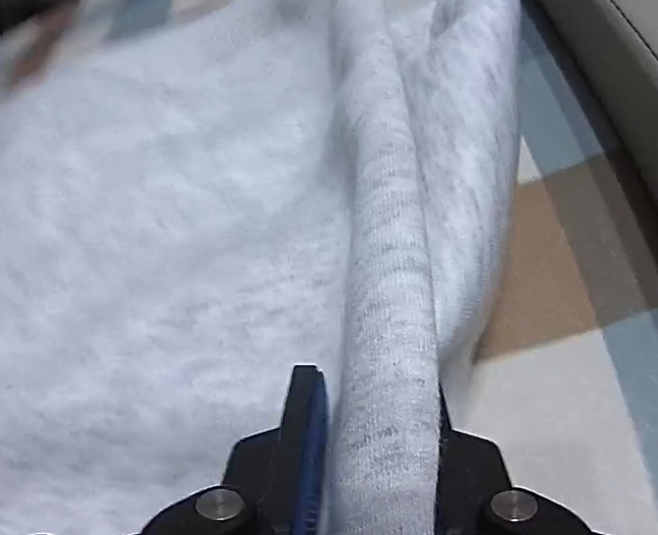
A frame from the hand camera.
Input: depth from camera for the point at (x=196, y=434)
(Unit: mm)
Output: 149 mm.
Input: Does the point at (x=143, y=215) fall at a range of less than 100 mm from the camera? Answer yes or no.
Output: No.
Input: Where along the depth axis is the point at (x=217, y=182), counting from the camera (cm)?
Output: 21 cm.
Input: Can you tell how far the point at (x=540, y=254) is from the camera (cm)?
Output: 18 cm.
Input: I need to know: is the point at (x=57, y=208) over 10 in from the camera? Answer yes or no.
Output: No.
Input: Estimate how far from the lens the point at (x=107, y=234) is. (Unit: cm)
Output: 20 cm.
